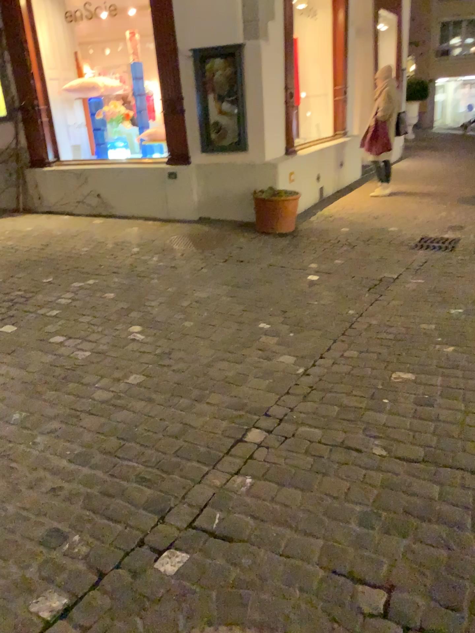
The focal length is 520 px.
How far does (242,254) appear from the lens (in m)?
4.73

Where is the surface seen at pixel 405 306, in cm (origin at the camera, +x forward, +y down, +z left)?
(352, -2, -114)

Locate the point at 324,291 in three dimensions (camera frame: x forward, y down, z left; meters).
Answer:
(3.87, -0.13, -0.65)

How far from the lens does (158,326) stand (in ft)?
11.0

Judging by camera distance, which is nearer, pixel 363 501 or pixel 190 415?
pixel 363 501

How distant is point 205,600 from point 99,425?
1049mm

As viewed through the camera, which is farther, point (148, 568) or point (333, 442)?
point (333, 442)

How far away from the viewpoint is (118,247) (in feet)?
16.3

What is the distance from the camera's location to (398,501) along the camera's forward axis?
5.94 feet

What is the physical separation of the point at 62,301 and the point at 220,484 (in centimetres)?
230

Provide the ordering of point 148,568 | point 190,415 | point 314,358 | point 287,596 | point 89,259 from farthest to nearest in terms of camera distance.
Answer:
point 89,259
point 314,358
point 190,415
point 148,568
point 287,596

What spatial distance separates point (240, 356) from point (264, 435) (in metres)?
0.77

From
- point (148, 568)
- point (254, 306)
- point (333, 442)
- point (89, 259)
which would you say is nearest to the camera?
point (148, 568)

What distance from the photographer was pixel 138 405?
98.3 inches

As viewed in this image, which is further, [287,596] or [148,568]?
[148,568]

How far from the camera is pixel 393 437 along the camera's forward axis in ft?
7.11

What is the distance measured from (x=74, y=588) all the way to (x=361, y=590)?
0.84 m

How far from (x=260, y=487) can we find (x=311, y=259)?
2.91 metres

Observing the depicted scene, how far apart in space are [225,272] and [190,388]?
1.83 meters

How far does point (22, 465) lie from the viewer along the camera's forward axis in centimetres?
210

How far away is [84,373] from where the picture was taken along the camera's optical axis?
2.80 m

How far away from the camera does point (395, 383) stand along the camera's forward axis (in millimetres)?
2582

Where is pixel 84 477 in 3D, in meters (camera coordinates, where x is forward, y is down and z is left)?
(2.02, 0.65, 0.59)
